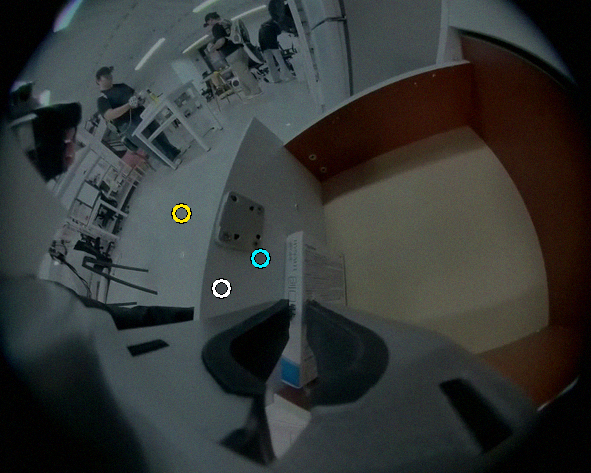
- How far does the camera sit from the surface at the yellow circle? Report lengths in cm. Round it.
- 108 cm
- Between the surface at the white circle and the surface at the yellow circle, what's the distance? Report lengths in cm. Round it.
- 146 cm
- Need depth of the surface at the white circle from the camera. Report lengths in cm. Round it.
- 8 cm
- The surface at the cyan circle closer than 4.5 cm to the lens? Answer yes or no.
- no
